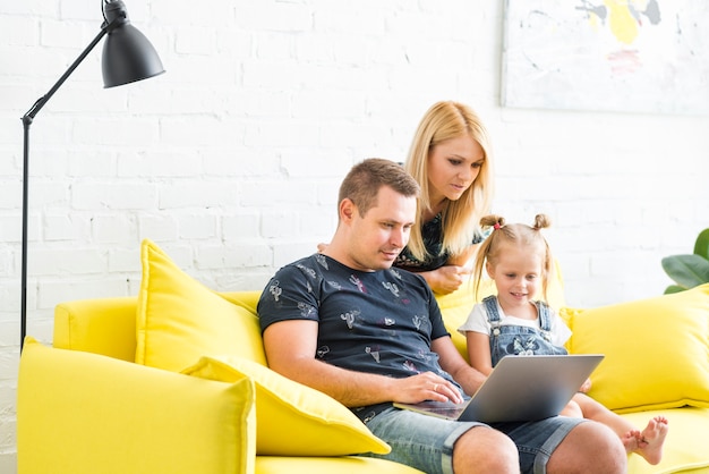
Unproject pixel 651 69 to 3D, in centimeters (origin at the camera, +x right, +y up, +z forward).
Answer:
(108, 61, 366)

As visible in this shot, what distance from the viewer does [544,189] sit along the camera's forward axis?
136 inches

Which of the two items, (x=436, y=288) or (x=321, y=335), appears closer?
(x=321, y=335)

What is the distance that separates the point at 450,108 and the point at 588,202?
3.25ft

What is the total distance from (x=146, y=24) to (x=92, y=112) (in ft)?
0.91

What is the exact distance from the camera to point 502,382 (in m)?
2.05

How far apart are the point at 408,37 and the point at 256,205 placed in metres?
0.74

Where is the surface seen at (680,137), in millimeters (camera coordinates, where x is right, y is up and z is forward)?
(1228, 374, 3783)

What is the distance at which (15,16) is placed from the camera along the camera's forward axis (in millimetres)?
2486

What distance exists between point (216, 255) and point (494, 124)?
1.09 metres

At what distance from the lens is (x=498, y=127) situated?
3.35 metres

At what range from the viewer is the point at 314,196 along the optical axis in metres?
2.98

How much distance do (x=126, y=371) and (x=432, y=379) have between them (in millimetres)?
686

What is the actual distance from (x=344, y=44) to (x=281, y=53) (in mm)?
218

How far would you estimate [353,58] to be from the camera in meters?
3.02

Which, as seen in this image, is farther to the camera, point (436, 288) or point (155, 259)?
point (436, 288)

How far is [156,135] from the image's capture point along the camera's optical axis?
2.70 m

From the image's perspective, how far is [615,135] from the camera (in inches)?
143

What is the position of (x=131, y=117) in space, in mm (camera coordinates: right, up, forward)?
(-590, 317, 2662)

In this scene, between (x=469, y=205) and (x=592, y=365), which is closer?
(x=592, y=365)

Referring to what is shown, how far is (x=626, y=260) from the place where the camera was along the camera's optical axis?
3.67 metres
